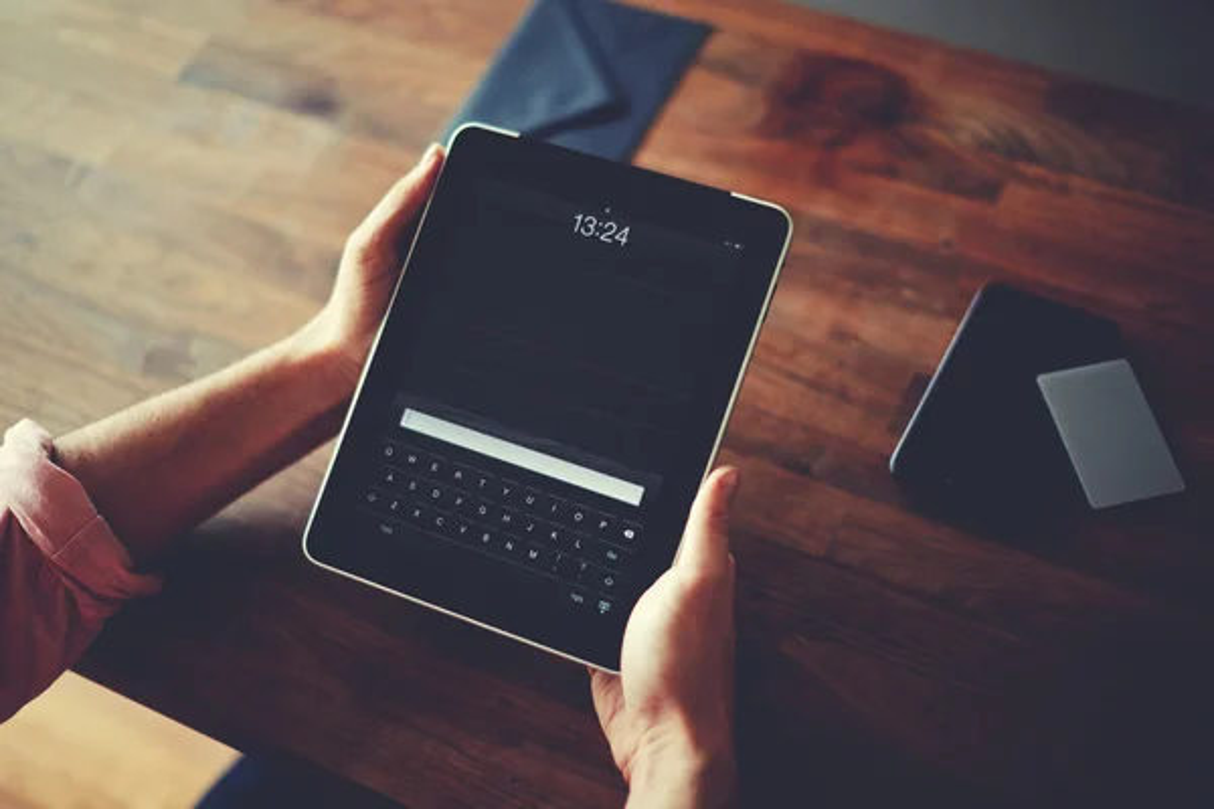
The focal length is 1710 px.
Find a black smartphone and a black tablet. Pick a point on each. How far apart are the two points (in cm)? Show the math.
Black smartphone: at (1000, 409), depth ≈ 92.5 cm
Black tablet: at (547, 389), depth ≈ 86.0 cm
Gap across the image ≈ 24.2 cm
Depth gap = 92.5 − 86.0 = 6.5 cm
Straight-line distance = √(gap across the image² + depth gap²) = √(24.2² + 6.5²) = 25.1 cm
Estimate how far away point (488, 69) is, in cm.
103.3
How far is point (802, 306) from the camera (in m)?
0.96
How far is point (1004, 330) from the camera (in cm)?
94.5
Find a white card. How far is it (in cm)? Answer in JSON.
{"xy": [1109, 433], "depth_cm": 91.7}
